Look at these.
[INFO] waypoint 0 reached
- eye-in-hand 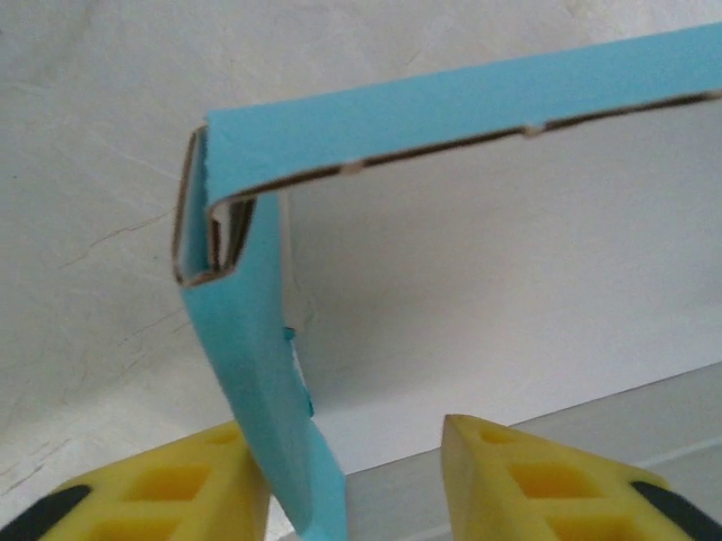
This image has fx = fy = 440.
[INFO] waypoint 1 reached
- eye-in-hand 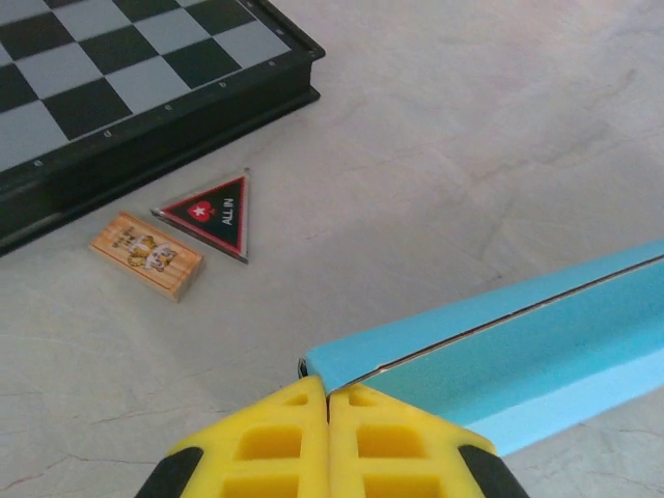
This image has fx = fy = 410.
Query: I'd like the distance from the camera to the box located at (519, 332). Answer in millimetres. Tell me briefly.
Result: In this image, the depth of the box located at (519, 332) is roughly 99 millimetres.
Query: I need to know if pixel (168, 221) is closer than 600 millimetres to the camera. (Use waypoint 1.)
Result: Yes.
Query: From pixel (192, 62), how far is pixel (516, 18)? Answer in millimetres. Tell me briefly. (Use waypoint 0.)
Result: From pixel (192, 62) to pixel (516, 18) it is 149 millimetres.
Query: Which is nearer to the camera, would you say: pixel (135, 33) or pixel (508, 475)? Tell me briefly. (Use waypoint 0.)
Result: In the depth comparison of pixel (135, 33) and pixel (508, 475), the closer one is pixel (508, 475).
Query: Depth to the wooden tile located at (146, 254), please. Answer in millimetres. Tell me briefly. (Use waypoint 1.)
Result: The z-distance from the camera to the wooden tile located at (146, 254) is 233 millimetres.
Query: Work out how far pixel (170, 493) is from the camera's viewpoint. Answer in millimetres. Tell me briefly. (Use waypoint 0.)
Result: Relative to the camera, pixel (170, 493) sits at a depth of 73 millimetres.
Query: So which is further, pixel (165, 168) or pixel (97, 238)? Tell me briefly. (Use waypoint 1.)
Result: Of pixel (165, 168) and pixel (97, 238), the more distant from the viewpoint is pixel (165, 168).
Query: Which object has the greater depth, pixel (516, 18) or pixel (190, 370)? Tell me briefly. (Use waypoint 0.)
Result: Comparing pixel (516, 18) with pixel (190, 370), the object at greater depth is pixel (516, 18).
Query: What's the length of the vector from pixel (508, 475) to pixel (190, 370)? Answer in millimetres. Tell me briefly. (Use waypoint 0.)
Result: The vector from pixel (508, 475) to pixel (190, 370) has a length of 96 millimetres.
